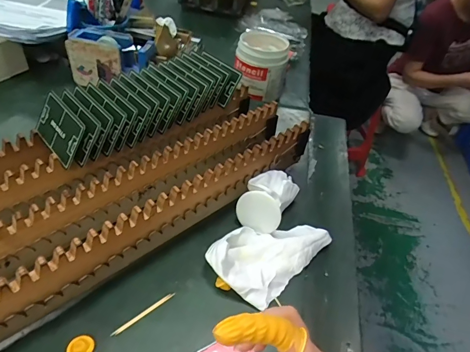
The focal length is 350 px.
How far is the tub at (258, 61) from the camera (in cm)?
64.6
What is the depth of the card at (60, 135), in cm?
37.2
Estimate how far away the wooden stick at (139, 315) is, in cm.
32.9
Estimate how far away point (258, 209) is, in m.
0.40
